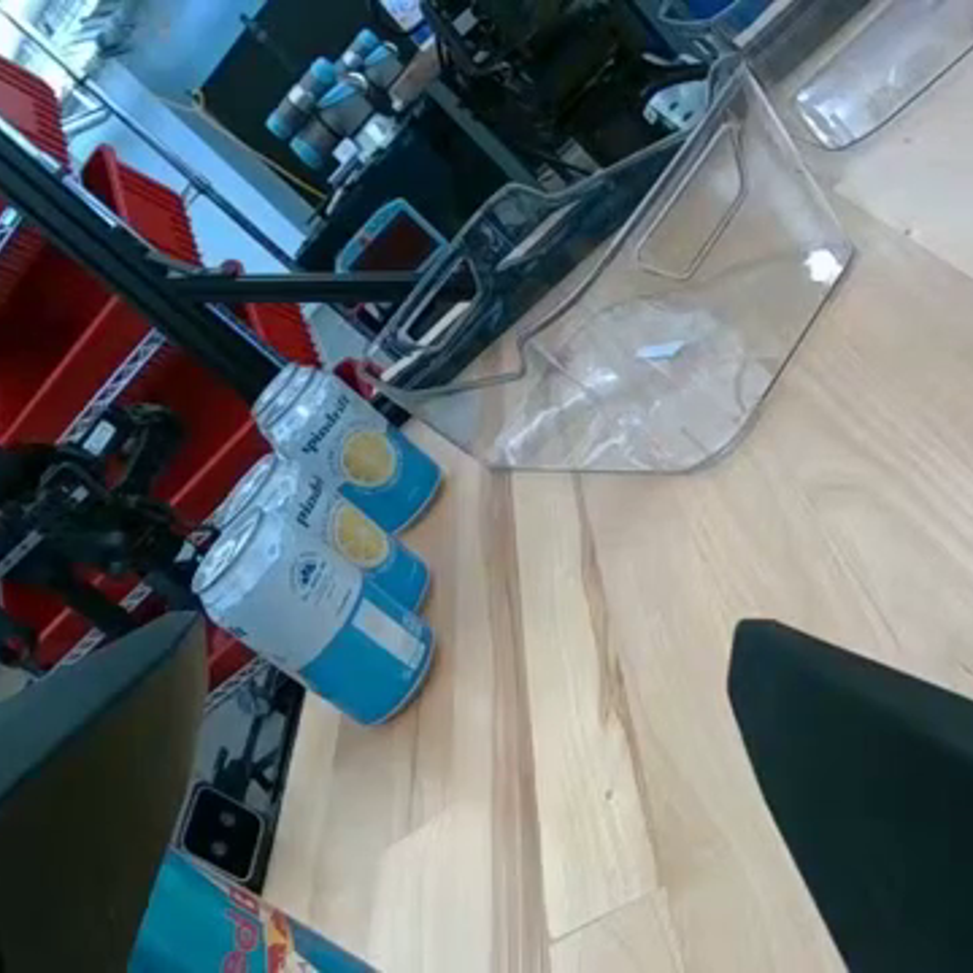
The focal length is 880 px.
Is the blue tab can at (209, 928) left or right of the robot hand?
left
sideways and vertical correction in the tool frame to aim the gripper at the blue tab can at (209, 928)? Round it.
left by 2 inches, down by 6 inches
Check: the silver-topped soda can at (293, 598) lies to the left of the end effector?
yes
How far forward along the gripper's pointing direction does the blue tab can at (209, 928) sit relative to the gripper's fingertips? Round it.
around 3 inches
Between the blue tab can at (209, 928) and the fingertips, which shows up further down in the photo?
the blue tab can at (209, 928)
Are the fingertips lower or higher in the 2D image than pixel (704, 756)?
higher
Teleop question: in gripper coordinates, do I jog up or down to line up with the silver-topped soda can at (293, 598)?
down
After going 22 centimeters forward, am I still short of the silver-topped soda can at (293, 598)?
yes
